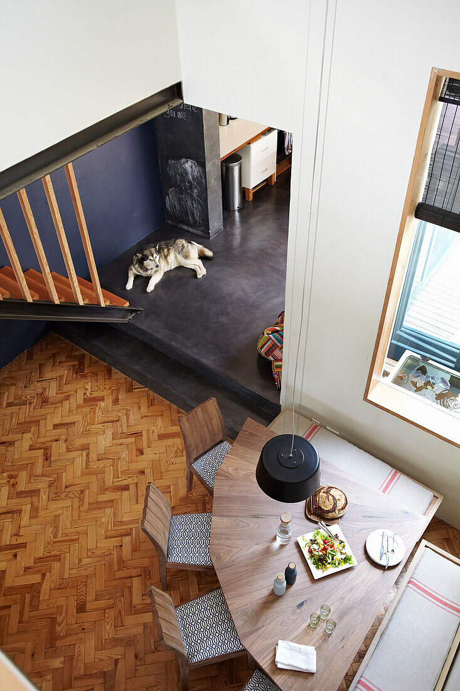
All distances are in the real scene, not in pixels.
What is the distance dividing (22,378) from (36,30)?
369 centimetres

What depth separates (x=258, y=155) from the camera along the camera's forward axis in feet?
23.3

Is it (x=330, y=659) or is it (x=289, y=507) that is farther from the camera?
(x=289, y=507)

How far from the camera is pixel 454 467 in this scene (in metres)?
4.05

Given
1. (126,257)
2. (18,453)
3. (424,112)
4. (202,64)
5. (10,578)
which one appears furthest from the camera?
(126,257)

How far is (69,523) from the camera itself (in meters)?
4.58

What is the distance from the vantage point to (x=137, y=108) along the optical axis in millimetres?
3664

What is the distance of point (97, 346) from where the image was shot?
19.3 feet

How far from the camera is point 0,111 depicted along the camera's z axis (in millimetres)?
2822

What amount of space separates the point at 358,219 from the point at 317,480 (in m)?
1.59

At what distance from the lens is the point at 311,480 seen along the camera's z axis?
2809mm

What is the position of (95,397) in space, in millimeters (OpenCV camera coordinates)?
(-1342, 515, 5562)

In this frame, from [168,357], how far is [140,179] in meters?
2.19

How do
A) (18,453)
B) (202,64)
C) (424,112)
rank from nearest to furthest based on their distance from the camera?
(424,112)
(202,64)
(18,453)

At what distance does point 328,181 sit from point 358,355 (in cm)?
128

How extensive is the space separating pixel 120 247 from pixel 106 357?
154 cm

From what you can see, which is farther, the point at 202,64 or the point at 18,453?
the point at 18,453

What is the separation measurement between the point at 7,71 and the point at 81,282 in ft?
9.66

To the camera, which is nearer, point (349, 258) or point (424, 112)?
point (424, 112)

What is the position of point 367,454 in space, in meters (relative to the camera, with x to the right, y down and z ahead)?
(1.08, 0.86, 4.40)

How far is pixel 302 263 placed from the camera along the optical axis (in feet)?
12.7

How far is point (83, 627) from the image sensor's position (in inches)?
156

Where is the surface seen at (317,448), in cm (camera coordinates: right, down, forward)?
(68, 81, 437)
